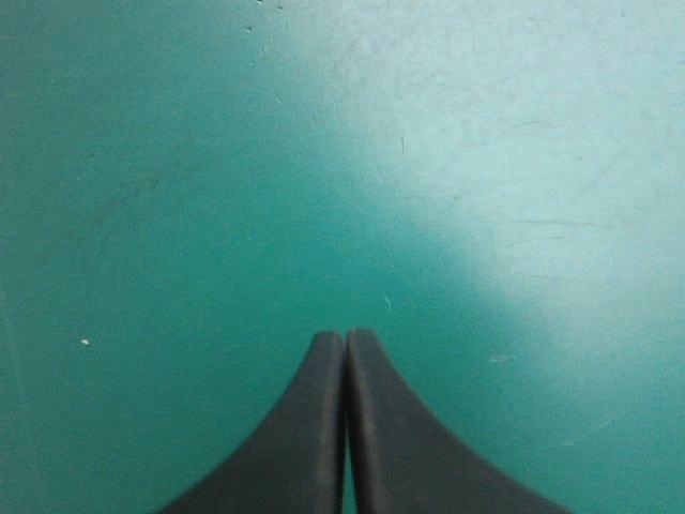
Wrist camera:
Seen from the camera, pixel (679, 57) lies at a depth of 20.6cm.
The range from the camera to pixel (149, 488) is 25.0cm.
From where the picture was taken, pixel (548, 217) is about 21.5cm away.
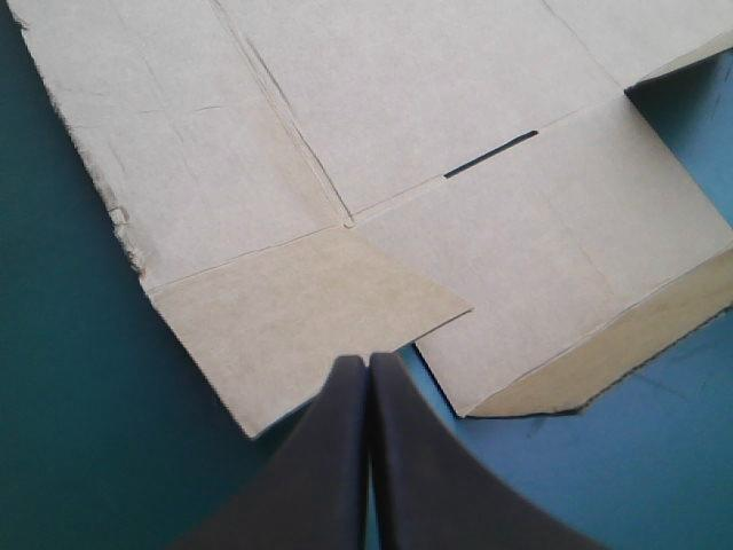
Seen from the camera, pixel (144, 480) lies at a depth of 23.4cm.
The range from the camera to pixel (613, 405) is 26.0cm.
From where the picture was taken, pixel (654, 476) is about 25.0cm away.
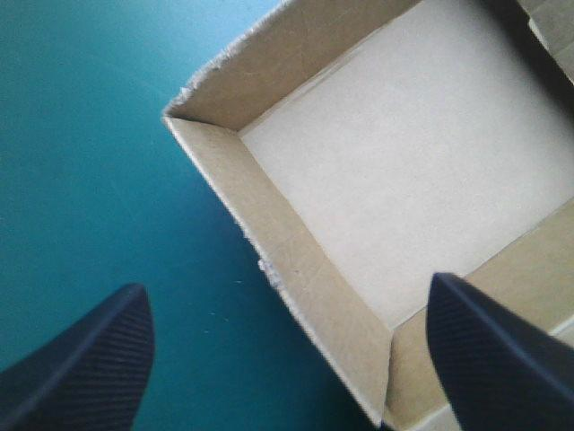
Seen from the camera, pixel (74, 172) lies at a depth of 33.3cm.
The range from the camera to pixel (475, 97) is 31.1cm.
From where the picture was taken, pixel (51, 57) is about 33.8cm away.
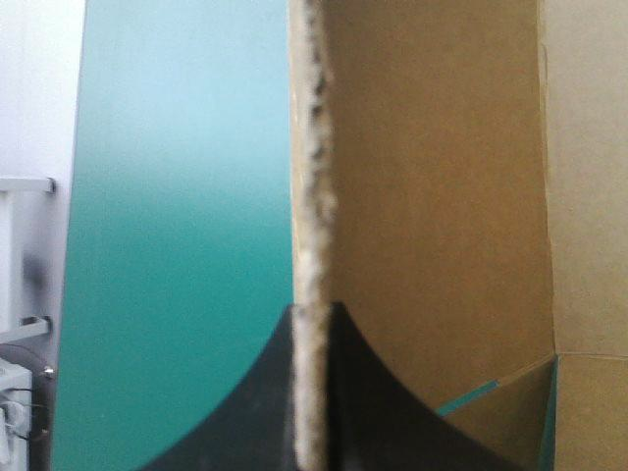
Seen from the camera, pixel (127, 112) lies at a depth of 46.4cm.
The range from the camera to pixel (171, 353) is 44.2cm.
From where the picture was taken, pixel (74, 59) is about 172.0cm away.
